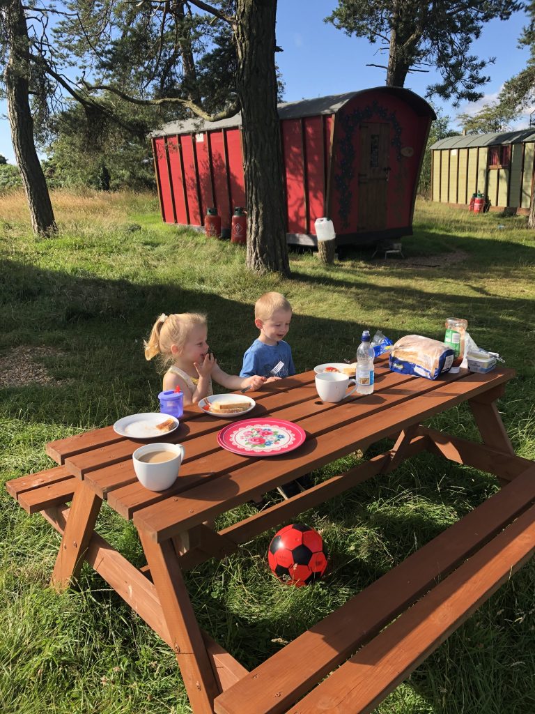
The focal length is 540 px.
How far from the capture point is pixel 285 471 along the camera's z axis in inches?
72.6

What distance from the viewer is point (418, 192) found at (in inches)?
934

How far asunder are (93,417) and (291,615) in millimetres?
2353

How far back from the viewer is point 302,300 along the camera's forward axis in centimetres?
791

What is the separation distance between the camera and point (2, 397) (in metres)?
4.46

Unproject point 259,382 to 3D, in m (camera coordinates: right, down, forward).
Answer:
(-0.04, 0.13, 2.71)

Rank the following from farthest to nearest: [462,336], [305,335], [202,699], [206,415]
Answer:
[305,335]
[462,336]
[206,415]
[202,699]

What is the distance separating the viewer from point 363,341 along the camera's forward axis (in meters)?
2.64

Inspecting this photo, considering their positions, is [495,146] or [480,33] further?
[495,146]

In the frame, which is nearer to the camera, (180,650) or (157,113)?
(180,650)

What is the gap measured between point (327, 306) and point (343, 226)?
4.49 meters

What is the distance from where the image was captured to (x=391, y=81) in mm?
15859

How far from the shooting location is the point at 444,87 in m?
15.6

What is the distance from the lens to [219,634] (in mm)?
2271

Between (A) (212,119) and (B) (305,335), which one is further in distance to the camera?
(A) (212,119)

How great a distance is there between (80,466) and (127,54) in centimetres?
1114

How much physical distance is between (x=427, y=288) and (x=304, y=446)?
7345mm

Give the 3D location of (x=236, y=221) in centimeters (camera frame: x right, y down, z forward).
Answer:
(-69, -300, 1185)

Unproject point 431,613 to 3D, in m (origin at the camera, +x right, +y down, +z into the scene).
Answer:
(0.54, 0.84, 1.77)

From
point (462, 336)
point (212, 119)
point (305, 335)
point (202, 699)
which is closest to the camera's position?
point (202, 699)

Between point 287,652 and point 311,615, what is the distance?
76 cm

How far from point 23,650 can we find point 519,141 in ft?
63.2

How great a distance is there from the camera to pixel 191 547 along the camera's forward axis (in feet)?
6.71
